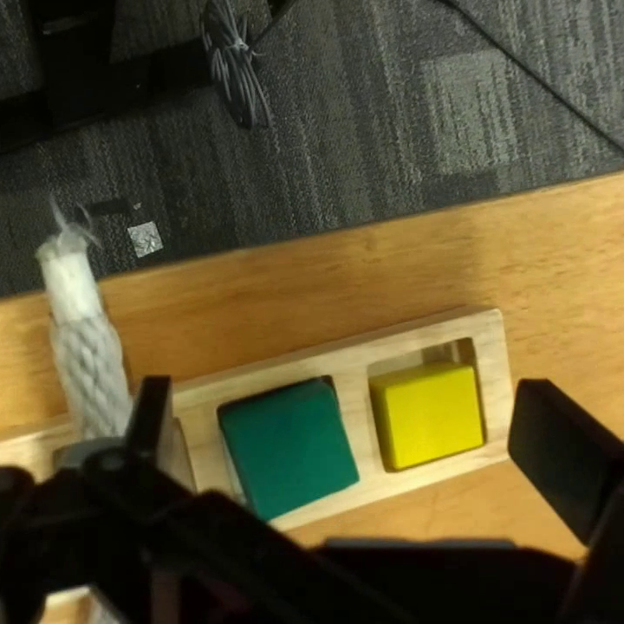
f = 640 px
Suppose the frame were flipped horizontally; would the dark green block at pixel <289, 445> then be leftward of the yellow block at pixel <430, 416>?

no

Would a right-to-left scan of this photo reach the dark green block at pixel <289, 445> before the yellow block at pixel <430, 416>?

no

